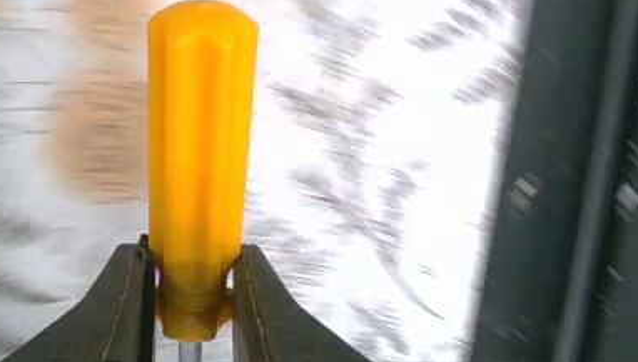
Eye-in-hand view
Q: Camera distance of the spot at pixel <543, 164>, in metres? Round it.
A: The depth is 0.22 m.
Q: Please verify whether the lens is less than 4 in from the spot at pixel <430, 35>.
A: No
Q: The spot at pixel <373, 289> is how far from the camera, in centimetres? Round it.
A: Its depth is about 23 cm.
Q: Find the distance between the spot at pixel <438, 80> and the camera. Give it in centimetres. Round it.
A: Approximately 21 cm.
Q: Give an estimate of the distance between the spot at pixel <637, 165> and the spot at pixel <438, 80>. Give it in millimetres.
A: I'd say 63 mm.
